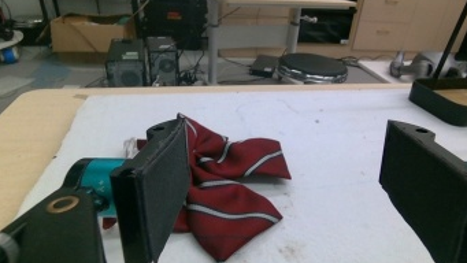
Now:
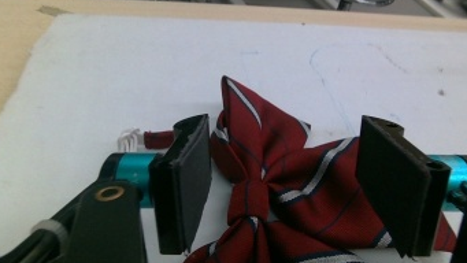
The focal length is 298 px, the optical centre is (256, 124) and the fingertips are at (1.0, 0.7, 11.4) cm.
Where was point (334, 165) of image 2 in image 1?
[232, 148]
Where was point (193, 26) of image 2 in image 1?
[168, 98]
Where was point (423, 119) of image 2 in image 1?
[299, 134]
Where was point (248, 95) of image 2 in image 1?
[192, 122]
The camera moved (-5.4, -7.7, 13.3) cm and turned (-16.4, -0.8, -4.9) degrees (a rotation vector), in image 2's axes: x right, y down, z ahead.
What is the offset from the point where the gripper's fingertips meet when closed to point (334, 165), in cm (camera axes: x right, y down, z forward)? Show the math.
Same point in image 1: (232, 148)
Lens distortion: small
With the camera's turn undone = (232, 148) rotated by (16.4, 0.8, 4.9) degrees = (238, 60)
Shift in y = 60 - 165 = -105 px
Pixels from centre = 60 - 124 = -64 px
Depth = (focal length · move down - pixels from centre · move ahead) / shift = (298 · (-7.7) - (-64) · 13.3) / (-105) = (-2294.6 - (-851.2)) / (-105) = -1443.4 / (-105) = 13.7 cm
Right of the camera = (x - centre x) · depth / focal length = (334 - 256) · 13.7 / 298 = 3.6 cm
Down from the camera = (y - centre y) · depth / focal length = (165 - 124) · 13.7 / 298 = 1.9 cm
Offset = (right, down, depth) - fingertips = (3.6, 1.9, 13.7) - (1.0, 0.7, 11.4) = (2.6, 1.2, 2.3) cm
If I closed now, would that point be between the fingertips? no
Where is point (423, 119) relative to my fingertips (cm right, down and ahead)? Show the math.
Same point in image 1: (299, 134)
Lens distortion: small
With the camera's turn undone = (299, 134) rotated by (16.4, 0.8, 4.9) degrees = (307, 51)
Shift in x = 307 - 423 = -116 px
Pixels from centre = 307 - 256 = 51 px
Depth = (focal length · move right - pixels from centre · move ahead) / shift = (298 · (-5.4) - 51 · 13.3) / (-116) = (-1609.2 - 678.3) / (-116) = -2287.5 / (-116) = 19.7 cm
Right of the camera ≈ 11.2 cm
Down from the camera ≈ -0.3 cm
Offset = (right, down, depth) - fingertips = (11.2, -0.3, 19.7) - (1.0, 0.7, 11.4) = (10.2, -1.0, 8.3) cm
If I closed now, would that point be between the fingertips? no
